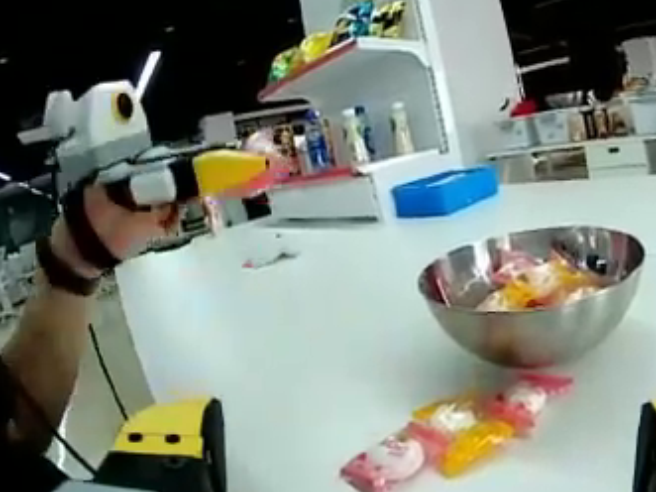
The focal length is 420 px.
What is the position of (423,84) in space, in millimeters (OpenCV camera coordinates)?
(304, -538, 1289)

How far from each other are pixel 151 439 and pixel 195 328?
1.992ft

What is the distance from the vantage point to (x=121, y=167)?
28.6cm

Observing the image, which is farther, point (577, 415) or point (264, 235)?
point (264, 235)

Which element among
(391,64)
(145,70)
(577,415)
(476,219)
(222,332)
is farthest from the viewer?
(145,70)

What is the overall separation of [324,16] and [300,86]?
0.42m

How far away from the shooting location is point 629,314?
334 mm

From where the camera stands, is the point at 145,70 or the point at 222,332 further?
the point at 145,70

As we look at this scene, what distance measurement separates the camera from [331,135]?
1.40 m

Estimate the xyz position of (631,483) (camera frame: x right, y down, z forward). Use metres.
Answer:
(0.162, 0.146, 0.165)

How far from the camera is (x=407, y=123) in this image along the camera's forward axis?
1383 mm

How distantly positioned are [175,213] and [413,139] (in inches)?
44.93

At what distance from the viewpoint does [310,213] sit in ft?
4.95

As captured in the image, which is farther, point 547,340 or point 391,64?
point 391,64

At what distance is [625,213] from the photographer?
63.7 centimetres

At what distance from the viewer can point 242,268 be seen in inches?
40.70

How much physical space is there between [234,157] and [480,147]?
309.9cm

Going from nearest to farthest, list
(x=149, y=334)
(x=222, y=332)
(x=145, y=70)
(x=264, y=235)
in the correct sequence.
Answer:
1. (x=222, y=332)
2. (x=149, y=334)
3. (x=264, y=235)
4. (x=145, y=70)

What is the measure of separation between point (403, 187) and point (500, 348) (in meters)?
0.91

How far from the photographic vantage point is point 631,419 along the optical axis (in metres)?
0.21

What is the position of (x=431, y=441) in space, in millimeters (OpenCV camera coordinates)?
(65, 137, 261)

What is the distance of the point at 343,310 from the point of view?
0.59 meters

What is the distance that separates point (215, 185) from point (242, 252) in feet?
3.24
